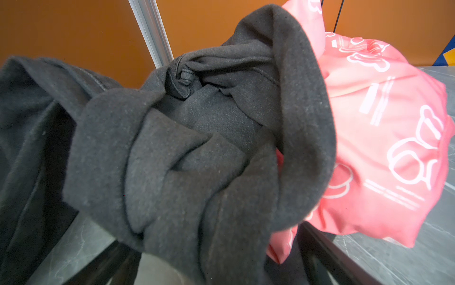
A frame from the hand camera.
The end effector points straight at the dark grey garment at pixel 197,148 after shifting 14 mm left and 43 mm up.
The gap from the gripper tips to the pink garment at pixel 381,135 is around 135 mm.
The remaining forward travel before the fingers are even with the dark grey garment at pixel 197,148 is 19 mm.
